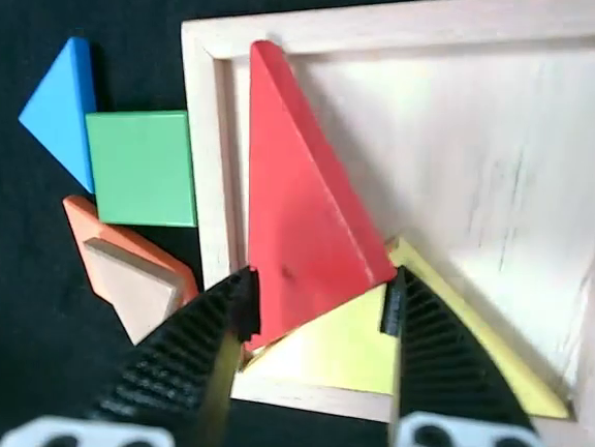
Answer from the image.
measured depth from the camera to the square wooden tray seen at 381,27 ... 4.9 inches
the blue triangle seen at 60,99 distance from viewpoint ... 5.9 inches
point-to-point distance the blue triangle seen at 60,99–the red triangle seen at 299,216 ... 3.4 inches
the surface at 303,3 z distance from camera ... 5.3 inches
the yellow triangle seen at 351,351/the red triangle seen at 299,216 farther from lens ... The yellow triangle
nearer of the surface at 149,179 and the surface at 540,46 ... The surface at 540,46
